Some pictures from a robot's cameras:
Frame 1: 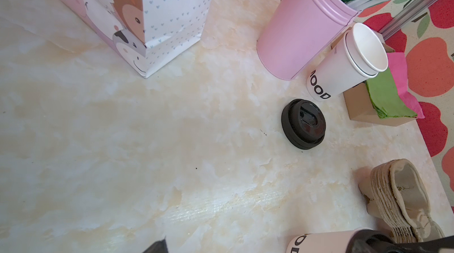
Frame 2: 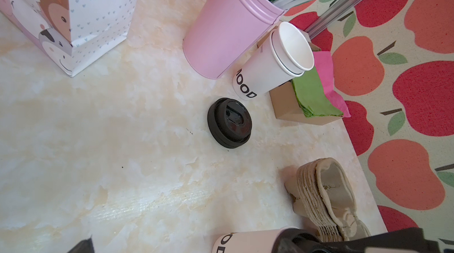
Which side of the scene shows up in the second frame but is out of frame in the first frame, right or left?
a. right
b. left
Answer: a
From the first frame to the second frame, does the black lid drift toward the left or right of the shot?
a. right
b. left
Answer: b
